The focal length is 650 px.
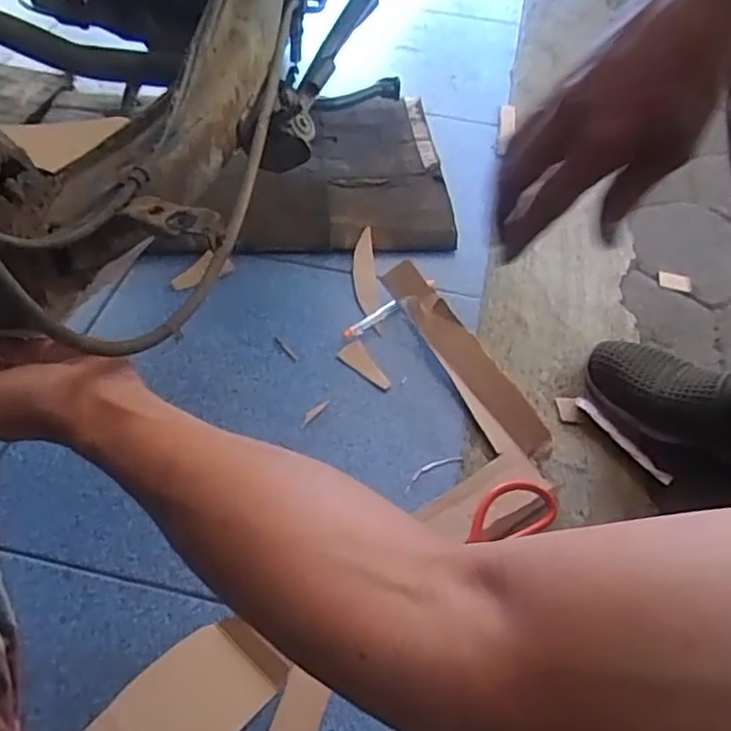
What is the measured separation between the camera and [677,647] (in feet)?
0.511

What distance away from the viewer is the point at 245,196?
51.5cm

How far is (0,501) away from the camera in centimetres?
55.0

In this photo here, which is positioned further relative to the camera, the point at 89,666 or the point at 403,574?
the point at 89,666

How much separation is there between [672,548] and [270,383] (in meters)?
0.511

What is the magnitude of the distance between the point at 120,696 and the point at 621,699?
390mm

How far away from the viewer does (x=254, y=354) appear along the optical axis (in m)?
0.676

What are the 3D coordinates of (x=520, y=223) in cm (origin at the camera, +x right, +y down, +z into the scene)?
(9.0, -8.2, 37.6)

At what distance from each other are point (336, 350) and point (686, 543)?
1.728 feet

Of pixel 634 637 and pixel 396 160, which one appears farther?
pixel 396 160

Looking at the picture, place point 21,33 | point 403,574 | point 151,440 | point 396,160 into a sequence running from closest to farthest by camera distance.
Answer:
point 403,574
point 151,440
point 21,33
point 396,160

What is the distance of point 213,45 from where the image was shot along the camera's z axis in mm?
503

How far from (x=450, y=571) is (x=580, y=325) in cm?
60.7

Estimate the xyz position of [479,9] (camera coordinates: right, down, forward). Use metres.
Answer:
(0.232, -0.727, 1.326)

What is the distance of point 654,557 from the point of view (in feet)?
0.577

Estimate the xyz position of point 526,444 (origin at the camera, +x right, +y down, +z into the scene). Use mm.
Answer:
(156, 77, 630)

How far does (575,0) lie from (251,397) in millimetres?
1243

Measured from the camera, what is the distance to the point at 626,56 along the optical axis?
1.093 feet

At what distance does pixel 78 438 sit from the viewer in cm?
35.3

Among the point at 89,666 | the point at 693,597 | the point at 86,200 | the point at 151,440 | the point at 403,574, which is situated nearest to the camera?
the point at 693,597

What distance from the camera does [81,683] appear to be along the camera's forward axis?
0.463 metres

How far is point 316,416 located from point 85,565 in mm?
236

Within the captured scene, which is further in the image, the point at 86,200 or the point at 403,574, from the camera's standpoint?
the point at 86,200
